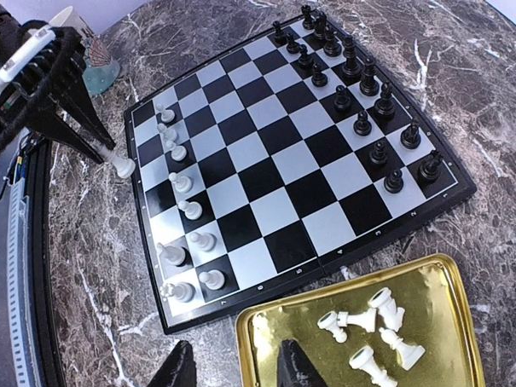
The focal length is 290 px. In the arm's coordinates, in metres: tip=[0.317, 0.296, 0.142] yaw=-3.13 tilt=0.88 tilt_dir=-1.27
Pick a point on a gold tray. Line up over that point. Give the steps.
Gold tray: pixel (444, 379)
Spot straight below the gripper: (293, 333)
Gap right in the image ≈ 0.116 m
Gap up in the image ≈ -0.049 m
Image right, in the arm's axes = (cos(yaw), sin(yaw)) = (cos(-3.13), sin(-3.13)) = (-1.000, -0.012)
Image up, in the arm's axes = (-sin(yaw), cos(yaw)) = (0.012, -1.000)
Move = gap right * image right + gap up * image up = 0.116 * (-1.000, -0.012) + (-0.049) * (0.012, -1.000) = (-0.117, 0.048) m
Target = tip + move = (0.317, 0.296) + (-0.117, 0.048) = (0.200, 0.344) m
Length of the move = sqrt((-0.117)^2 + 0.048^2) = 0.126 m
Already lined up (within 0.02 m)? 0.126 >= 0.02, so no
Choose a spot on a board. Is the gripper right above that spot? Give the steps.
Board: pixel (297, 204)
Spot straight below the gripper: (293, 333)
Gap right in the image ≈ 0.010 m
Gap up in the image ≈ 0.099 m
Image right, in the arm's axes = (cos(yaw), sin(yaw)) = (cos(-3.13), sin(-3.13)) = (-1.000, -0.012)
Image up, in the arm's axes = (-sin(yaw), cos(yaw)) = (0.012, -1.000)
Move = gap right * image right + gap up * image up = 0.010 * (-1.000, -0.012) + 0.099 * (0.012, -1.000) = (-0.009, -0.099) m
Target = tip + move = (0.317, 0.296) + (-0.009, -0.099) = (0.308, 0.197) m
Length of the move = sqrt((-0.009)^2 + (-0.099)^2) = 0.099 m
Lined up (within 0.02 m)? 0.099 >= 0.02, so no
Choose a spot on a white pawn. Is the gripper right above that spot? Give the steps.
White pawn: pixel (410, 354)
Spot straight below the gripper: (293, 333)
Gap right in the image ≈ 0.085 m
Gap up in the image ≈ -0.022 m
Image right, in the arm's axes = (cos(yaw), sin(yaw)) = (cos(-3.13), sin(-3.13)) = (-1.000, -0.012)
Image up, in the arm's axes = (-sin(yaw), cos(yaw)) = (0.012, -1.000)
Move = gap right * image right + gap up * image up = 0.085 * (-1.000, -0.012) + (-0.022) * (0.012, -1.000) = (-0.085, 0.021) m
Target = tip + move = (0.317, 0.296) + (-0.085, 0.021) = (0.232, 0.317) m
Length of the move = sqrt((-0.085)^2 + 0.021^2) = 0.088 m
Lined up (within 0.02 m)? 0.088 >= 0.02, so no
